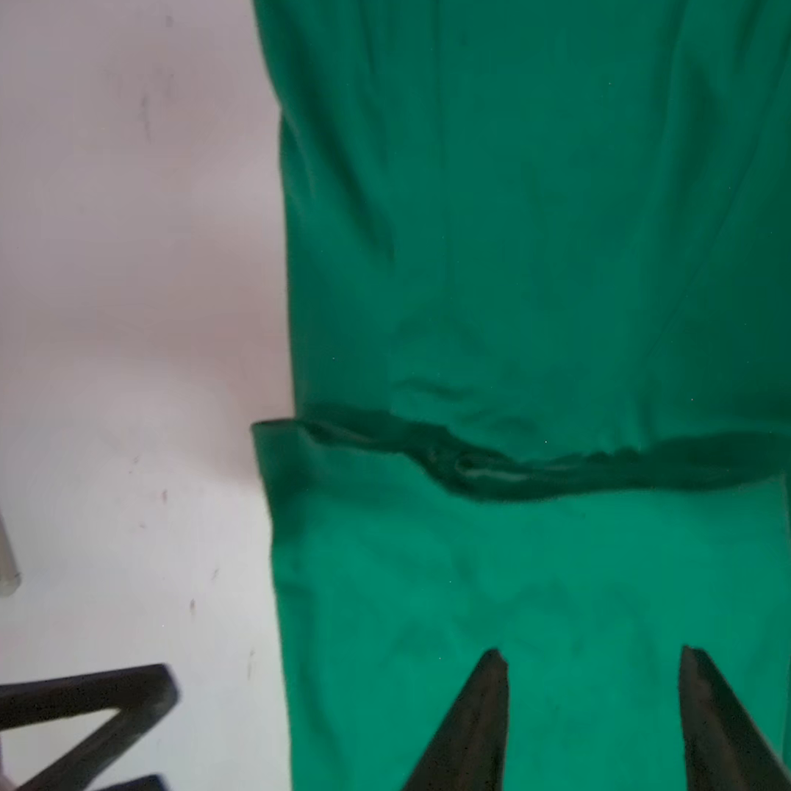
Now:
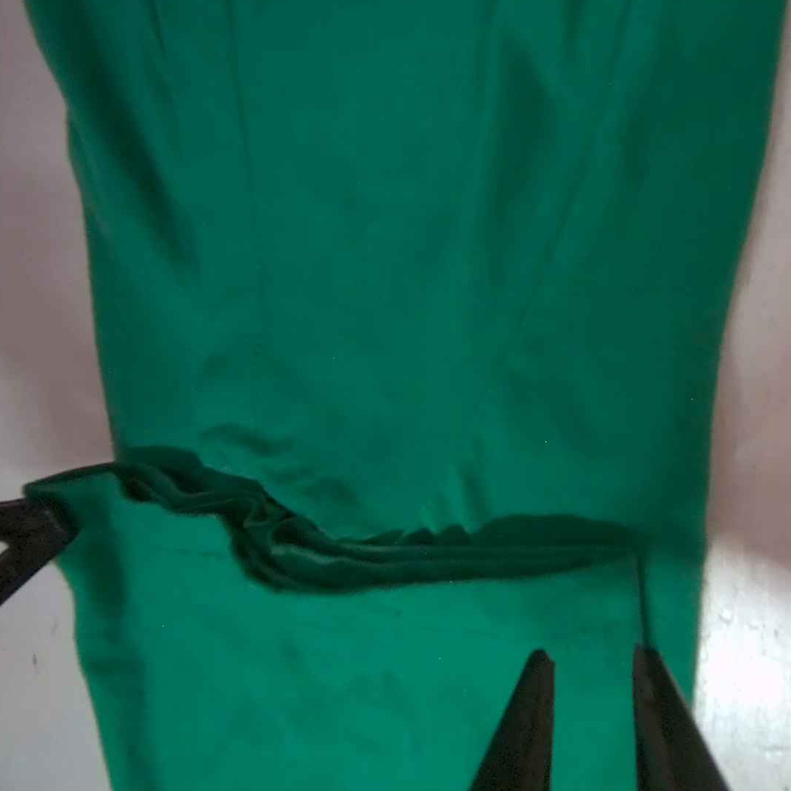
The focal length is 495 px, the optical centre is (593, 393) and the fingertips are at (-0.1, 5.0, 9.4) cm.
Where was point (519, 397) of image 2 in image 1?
[688, 339]
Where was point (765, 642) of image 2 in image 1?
out of view
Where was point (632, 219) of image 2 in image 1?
[790, 192]
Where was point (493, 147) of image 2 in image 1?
[678, 139]
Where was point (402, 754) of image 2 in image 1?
[562, 655]
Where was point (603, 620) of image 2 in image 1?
[758, 526]
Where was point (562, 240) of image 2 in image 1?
[730, 210]
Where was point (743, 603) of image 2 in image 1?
out of view
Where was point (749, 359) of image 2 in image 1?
out of view
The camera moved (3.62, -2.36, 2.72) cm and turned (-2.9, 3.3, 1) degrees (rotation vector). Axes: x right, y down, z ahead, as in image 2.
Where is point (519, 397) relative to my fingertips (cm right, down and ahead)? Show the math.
Same point in image 1: (688, 339)
Lens distortion: small
Without the rotation = (688, 339) rotated by (2.9, -3.3, -1) degrees = (658, 313)
Shift in x = 658 − 519 = 139 px
Pixels from centre = 658 − 593 = 65 px
Depth = (focal length × move right − pixels from centre × move ahead) ÷ shift = (495 × 3.62 − 65 × 2.72) ÷ 139 = (1791.9 − 176.8) ÷ 139 = 1615.1 ÷ 139 = 11.6 cm
Right of the camera = (x − centre x) × depth ÷ focal length = (519 − 593) × 11.6 ÷ 495 = -1.7 cm
Down from the camera = (y − centre y) × depth ÷ focal length = (397 − 393) × 11.6 ÷ 495 = 0.1 cm
From the fingertips = (right, down, depth) − fingertips = (-1.7, 0.1, 11.6) − (-0.1, 5.0, 9.4) = (-1.6, -4.9, 2.2) cm
Between the fingers? no
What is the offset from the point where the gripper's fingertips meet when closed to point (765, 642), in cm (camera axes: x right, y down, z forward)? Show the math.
Same point in image 1: out of view, so can't triangulate
Depth by eye ≈ 11.6 cm
Right of the camera ≈ 4.1 cm
Down from the camera ≈ 5.5 cm
From the fingertips = (right, down, depth) − fingertips = (4.1, 5.5, 11.6) − (-0.1, 5.0, 9.4) = (4.2, 0.5, 2.2) cm
Between the fingers? no
